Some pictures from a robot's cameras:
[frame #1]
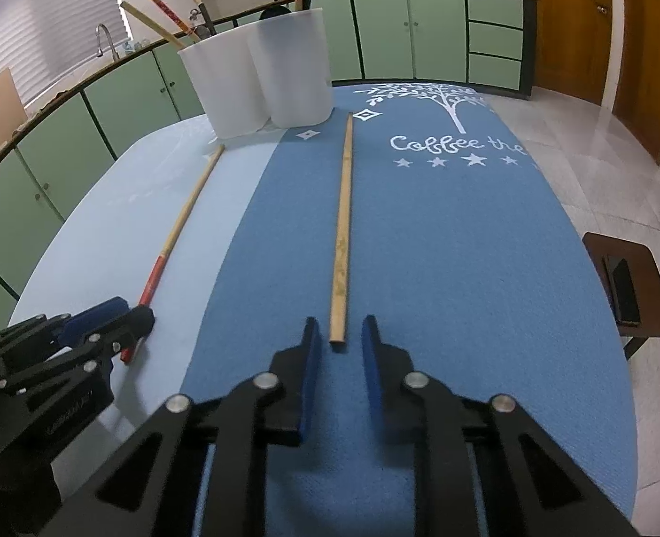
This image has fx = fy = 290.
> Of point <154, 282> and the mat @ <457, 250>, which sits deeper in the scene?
point <154, 282>
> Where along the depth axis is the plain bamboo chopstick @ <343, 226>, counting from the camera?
16.6 centimeters
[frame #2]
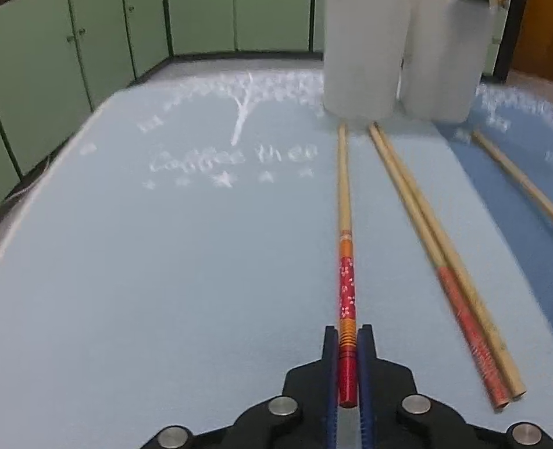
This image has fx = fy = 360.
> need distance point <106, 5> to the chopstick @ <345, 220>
188.0 centimeters
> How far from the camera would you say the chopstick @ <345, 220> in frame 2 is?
19.7 centimeters
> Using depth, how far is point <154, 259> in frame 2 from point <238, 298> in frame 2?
6.0 centimeters
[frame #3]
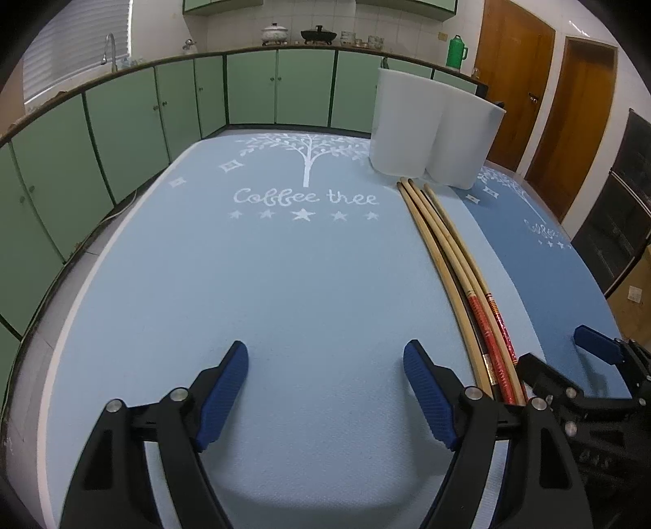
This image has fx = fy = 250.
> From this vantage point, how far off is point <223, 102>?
167.2 centimeters
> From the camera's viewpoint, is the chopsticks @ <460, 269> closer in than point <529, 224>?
yes
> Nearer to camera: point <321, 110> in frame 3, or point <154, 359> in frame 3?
point <154, 359> in frame 3
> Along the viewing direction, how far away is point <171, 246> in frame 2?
20.7 centimeters
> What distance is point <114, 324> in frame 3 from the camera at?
11.9 centimeters
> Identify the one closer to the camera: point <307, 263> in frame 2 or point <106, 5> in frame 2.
point <307, 263> in frame 2
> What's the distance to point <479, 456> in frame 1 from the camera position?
5.3 centimeters
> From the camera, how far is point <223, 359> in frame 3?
9.7 centimeters
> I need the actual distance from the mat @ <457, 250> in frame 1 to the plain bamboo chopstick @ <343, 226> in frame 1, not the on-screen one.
6.6 centimeters
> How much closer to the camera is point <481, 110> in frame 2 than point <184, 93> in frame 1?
106.3 centimeters
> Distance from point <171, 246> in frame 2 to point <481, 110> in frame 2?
33.7 centimeters
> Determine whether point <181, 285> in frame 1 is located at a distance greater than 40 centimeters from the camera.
no
